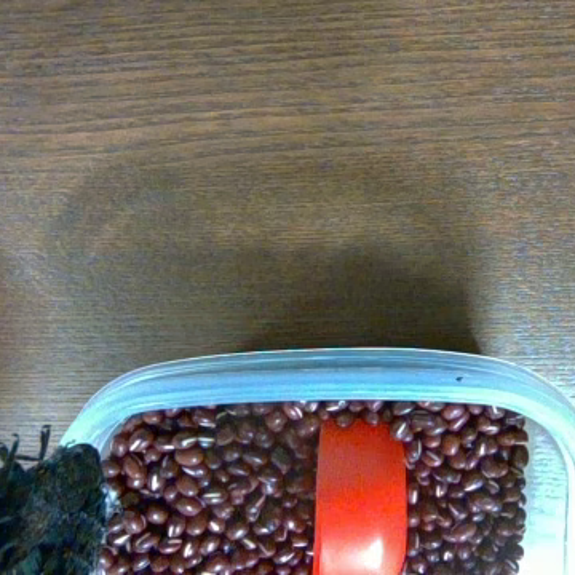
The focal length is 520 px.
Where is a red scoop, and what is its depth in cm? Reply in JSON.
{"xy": [361, 473], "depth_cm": 16.1}
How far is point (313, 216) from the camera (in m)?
0.20
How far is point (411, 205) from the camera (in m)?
0.20
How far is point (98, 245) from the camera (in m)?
0.21
